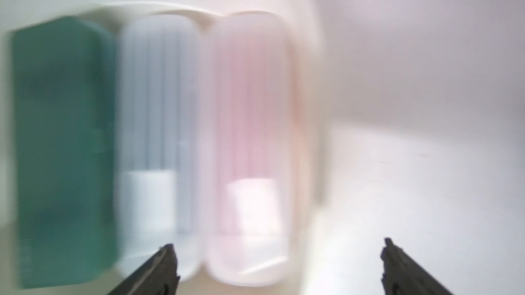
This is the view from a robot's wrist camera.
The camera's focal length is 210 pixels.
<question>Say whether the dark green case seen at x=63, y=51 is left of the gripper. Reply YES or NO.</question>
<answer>YES</answer>
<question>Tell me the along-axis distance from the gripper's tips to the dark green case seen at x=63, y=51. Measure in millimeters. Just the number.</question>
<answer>127</answer>
